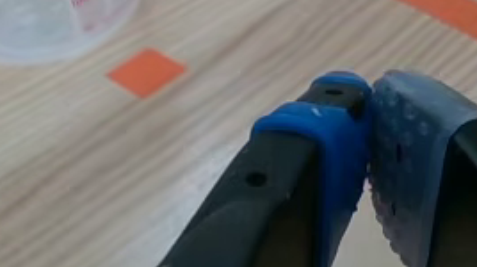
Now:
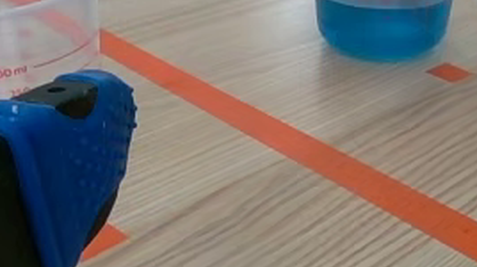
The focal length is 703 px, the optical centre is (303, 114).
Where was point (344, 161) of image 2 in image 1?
out of view
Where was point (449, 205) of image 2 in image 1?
out of view
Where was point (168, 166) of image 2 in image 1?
out of view
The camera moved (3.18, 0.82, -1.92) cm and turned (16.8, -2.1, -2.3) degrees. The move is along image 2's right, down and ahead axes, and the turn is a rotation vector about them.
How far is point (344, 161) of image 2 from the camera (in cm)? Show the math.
Match in image 1: out of view, so can't triangulate
Depth ≈ 30.2 cm
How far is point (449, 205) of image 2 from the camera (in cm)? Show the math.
Match in image 1: out of view, so can't triangulate
Depth ≈ 27.2 cm
